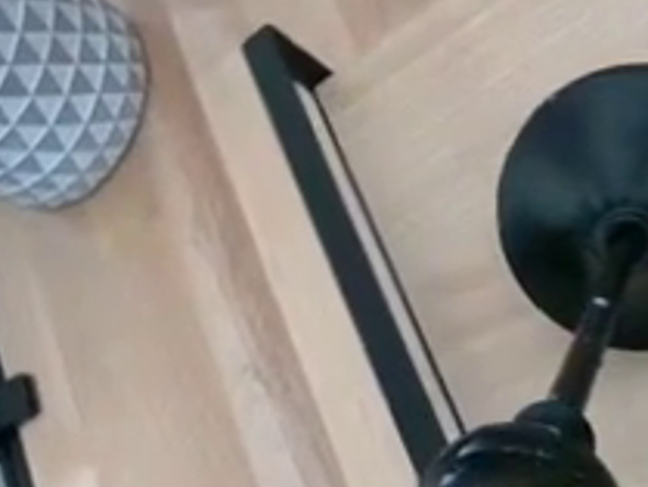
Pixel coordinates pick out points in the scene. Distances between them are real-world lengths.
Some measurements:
Tell me the distance between the point at (x=131, y=240) and the point at (x=265, y=10). -> 14.3 cm
What depth does the camera see the point at (x=292, y=317) at? -> 50.2 cm
camera to the point at (x=187, y=147) distance pls -> 57.0 cm
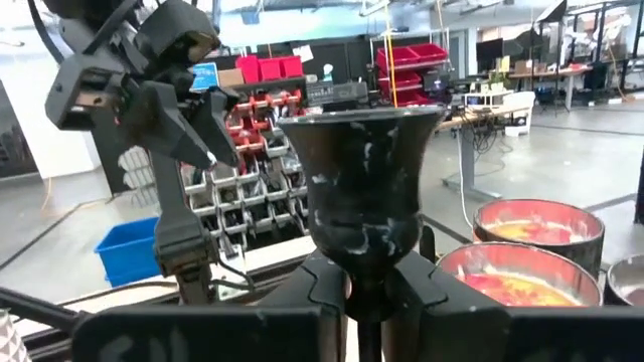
Tell me the distance between the point at (x=358, y=18) and the point at (x=552, y=40). -> 316.0 cm
What depth does the camera see the point at (x=358, y=18) at? -> 473.1 cm
camera to the point at (x=171, y=114) distance pls -> 26.2 cm
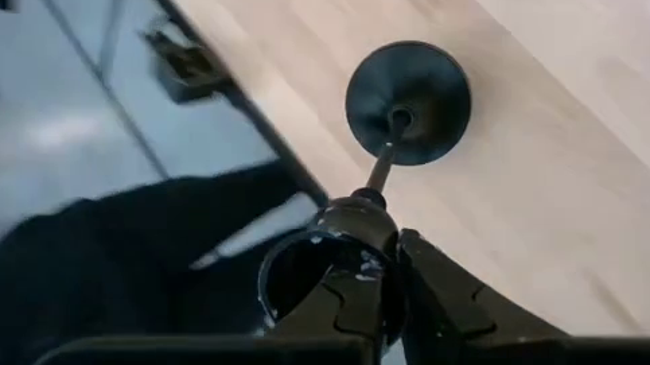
Tell me the distance between the point at (x=627, y=232) and the point at (x=101, y=76). -> 233.6 cm
What depth does the camera see the point at (x=310, y=299) at? -> 6.9 cm
camera to the point at (x=101, y=76) distance pls -> 212.4 cm
